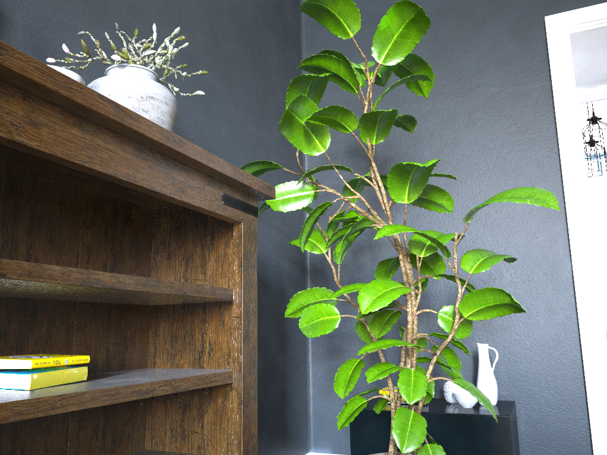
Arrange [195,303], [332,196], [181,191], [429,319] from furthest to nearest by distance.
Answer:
[332,196], [429,319], [195,303], [181,191]

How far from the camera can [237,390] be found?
57.6 inches

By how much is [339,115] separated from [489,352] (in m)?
1.51

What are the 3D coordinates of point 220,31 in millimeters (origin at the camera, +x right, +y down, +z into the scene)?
(-375, -923, 2367)

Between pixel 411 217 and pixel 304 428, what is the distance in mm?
1265

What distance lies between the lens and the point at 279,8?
3.01 m

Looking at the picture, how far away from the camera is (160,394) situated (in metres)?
1.19

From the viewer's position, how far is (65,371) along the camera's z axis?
44.6 inches

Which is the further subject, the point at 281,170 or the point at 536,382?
the point at 281,170

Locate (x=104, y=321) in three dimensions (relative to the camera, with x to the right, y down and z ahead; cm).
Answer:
(-58, 25, 152)

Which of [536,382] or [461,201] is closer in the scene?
[536,382]

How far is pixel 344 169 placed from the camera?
1.85 meters

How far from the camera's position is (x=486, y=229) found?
2661mm

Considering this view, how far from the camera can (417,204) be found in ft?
6.39

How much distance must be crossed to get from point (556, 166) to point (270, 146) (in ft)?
4.68

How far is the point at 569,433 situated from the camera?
2.38 meters

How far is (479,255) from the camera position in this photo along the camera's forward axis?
1.72 meters

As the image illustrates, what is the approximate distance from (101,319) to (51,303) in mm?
179

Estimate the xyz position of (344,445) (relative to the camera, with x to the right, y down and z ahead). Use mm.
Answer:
(215, 1110, 2779)

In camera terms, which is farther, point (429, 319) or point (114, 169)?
point (429, 319)

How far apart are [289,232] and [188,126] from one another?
3.17 feet

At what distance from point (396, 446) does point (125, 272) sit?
102 cm

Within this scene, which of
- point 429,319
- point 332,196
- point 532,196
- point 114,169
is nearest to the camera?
point 114,169
